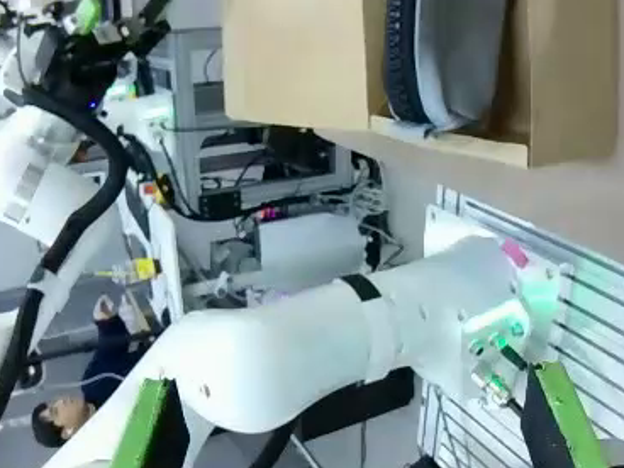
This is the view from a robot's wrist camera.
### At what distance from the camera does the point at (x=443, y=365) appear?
65.6 cm

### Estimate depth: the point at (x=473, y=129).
45.7 cm

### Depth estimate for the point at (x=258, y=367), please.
47.9 cm

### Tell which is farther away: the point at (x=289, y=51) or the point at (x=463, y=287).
The point at (x=463, y=287)

